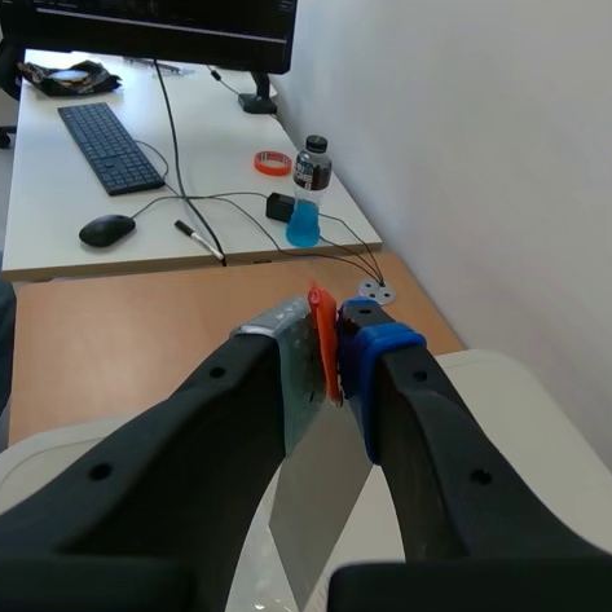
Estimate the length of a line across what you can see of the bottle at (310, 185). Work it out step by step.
Real span: about 22.7 cm
Endpoints: (300, 246), (319, 135)
Apparent span = sqrt((319 - 300)^2 + (246 - 135)^2) = 113 px
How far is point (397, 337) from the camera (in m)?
0.103
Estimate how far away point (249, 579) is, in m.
0.371
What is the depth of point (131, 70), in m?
1.458
